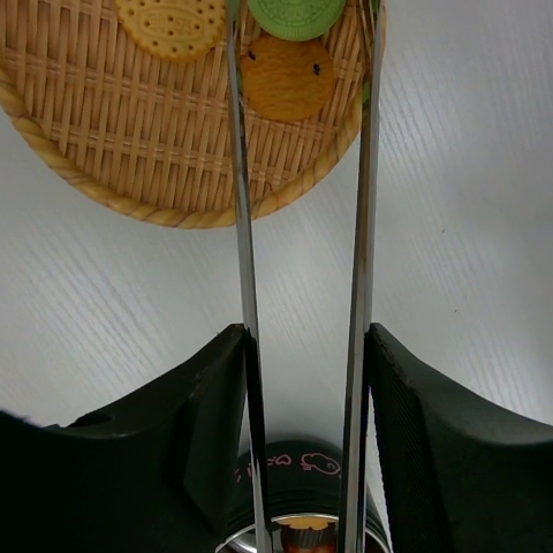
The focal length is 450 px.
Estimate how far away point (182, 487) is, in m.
0.074
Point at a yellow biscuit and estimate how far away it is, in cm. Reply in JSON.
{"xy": [172, 23], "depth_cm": 19.6}
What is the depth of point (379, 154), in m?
0.246
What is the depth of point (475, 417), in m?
0.075
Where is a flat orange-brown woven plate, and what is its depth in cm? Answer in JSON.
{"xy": [77, 115], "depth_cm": 20.9}
